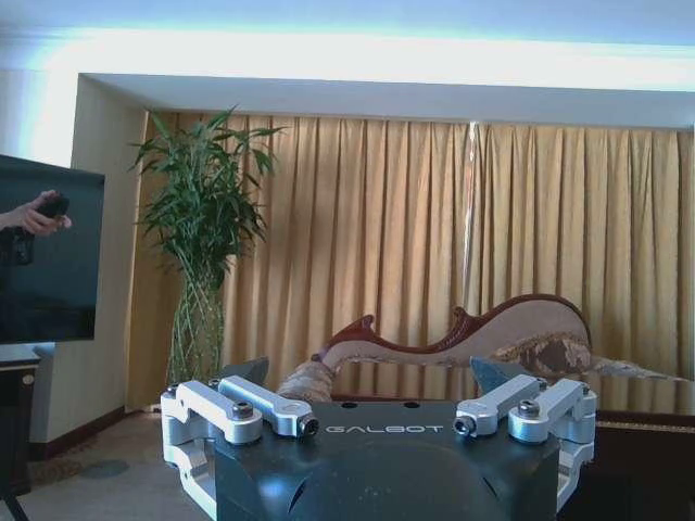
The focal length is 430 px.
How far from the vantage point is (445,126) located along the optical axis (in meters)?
3.28

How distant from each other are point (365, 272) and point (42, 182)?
81.19 inches

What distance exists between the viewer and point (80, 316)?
2360 mm

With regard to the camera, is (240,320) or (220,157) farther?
(240,320)

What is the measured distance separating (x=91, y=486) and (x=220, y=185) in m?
1.74

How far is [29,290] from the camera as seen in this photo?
2.17m

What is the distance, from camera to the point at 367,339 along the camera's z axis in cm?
265.1

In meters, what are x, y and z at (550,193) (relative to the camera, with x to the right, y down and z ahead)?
(1.534, -0.557, 3.253)

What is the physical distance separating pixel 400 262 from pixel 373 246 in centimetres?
23.4

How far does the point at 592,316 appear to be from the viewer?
3168mm

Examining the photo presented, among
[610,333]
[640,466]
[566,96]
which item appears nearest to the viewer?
[640,466]

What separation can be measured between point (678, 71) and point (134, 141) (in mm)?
3571

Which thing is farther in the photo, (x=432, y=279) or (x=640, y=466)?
(x=432, y=279)

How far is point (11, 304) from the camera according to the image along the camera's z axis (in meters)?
2.10

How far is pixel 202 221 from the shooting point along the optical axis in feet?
8.13

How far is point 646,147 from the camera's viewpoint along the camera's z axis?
10.675ft

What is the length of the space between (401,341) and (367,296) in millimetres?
417

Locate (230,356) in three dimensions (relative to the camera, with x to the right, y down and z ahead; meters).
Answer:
(-0.882, 0.671, 3.179)

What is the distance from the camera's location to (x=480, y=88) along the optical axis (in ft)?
8.31

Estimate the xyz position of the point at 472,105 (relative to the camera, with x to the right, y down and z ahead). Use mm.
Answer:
(817, -1063, 2814)

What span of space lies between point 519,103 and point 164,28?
220.3 cm

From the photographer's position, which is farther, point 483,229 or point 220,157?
point 483,229

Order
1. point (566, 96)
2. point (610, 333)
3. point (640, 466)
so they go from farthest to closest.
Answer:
point (610, 333) → point (566, 96) → point (640, 466)
